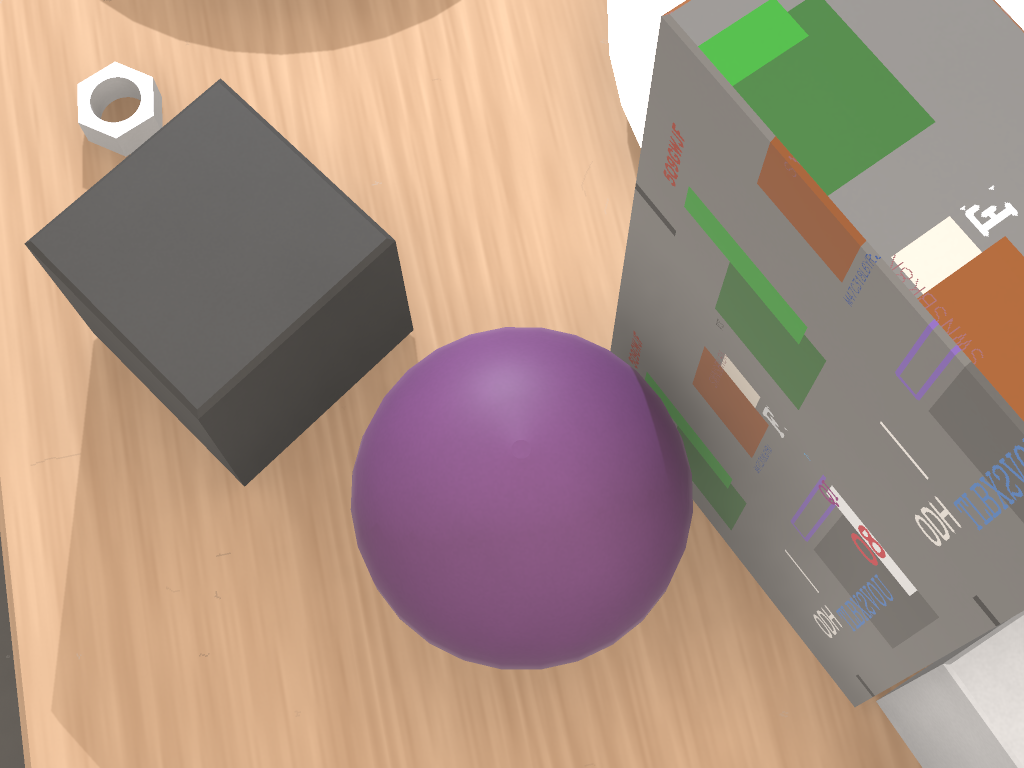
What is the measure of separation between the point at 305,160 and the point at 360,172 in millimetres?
61

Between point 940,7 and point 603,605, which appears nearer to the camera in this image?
point 940,7

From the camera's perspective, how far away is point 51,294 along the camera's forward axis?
1.237 ft

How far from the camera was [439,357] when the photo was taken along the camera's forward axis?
309 mm

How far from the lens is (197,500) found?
360 millimetres

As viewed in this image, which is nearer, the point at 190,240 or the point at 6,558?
the point at 190,240

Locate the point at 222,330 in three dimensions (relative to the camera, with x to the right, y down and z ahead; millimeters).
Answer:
(-60, -11, 313)

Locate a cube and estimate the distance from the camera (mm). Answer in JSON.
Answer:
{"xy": [230, 279], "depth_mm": 317}

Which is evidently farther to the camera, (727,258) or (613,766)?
(613,766)

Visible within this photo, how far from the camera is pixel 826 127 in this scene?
0.205 metres

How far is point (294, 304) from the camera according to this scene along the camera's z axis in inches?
12.40

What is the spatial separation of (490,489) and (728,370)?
5.0cm

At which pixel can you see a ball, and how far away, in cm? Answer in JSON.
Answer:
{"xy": [522, 498], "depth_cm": 28.5}

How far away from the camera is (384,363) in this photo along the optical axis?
37.0 cm

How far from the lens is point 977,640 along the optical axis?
0.949ft

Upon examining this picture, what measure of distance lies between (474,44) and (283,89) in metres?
0.052

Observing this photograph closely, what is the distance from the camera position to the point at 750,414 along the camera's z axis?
0.282 meters

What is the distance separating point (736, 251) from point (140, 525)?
180 millimetres

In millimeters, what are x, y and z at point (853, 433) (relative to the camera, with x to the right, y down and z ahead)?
(55, 8, 243)
